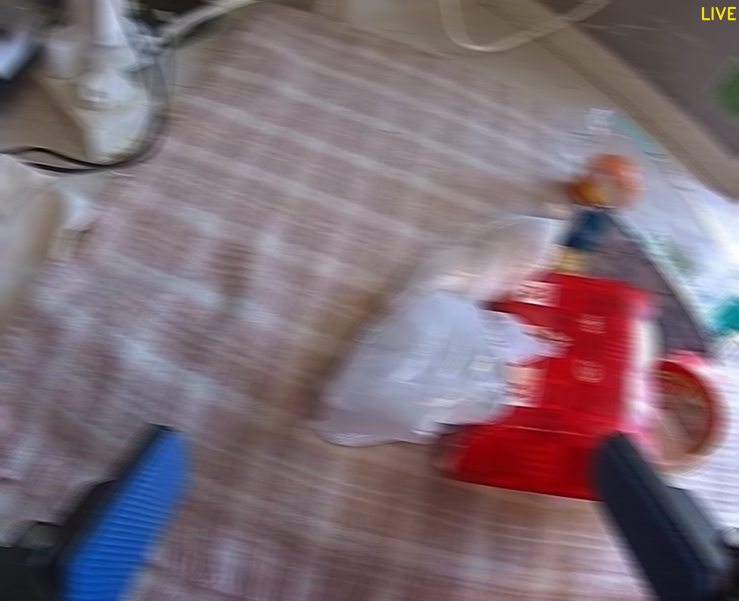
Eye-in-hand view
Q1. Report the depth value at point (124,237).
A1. Maybe 26.5 cm.

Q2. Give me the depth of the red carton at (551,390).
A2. About 21.5 cm.

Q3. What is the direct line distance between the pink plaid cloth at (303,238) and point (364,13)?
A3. That's roughly 30.3 cm.

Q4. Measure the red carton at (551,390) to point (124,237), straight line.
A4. I'd say 24.7 cm.

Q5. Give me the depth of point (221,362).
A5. Point (221,362) sits about 24.3 cm away.

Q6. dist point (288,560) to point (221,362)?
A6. 10.4 cm or so.

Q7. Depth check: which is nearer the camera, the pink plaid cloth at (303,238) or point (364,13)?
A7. It looks like the pink plaid cloth at (303,238) is nearer.

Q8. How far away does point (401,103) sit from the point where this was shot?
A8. 39.2 cm from the camera.

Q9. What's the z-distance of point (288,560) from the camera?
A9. About 20.7 cm.

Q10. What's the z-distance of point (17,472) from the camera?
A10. Its depth is about 18.9 cm.

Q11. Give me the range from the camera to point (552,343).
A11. It's about 23.5 cm away.

